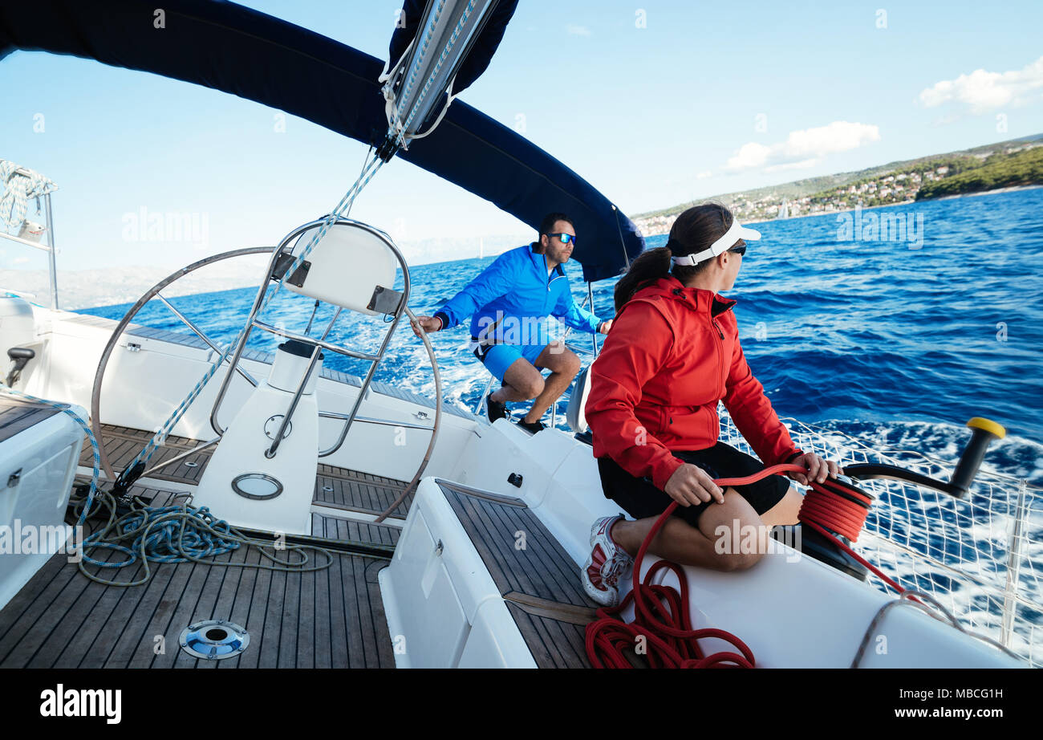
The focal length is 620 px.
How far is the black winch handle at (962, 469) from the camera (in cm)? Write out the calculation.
Edges: (856, 479), (1000, 424)
True size ≈ 26.7 cm
Apparent size = √((1000 - 856)² + (479 - 424)²) = 154 px
Distance = focal length × true size / apparent size = 620 × 26.7 / 154 = 107.5 cm
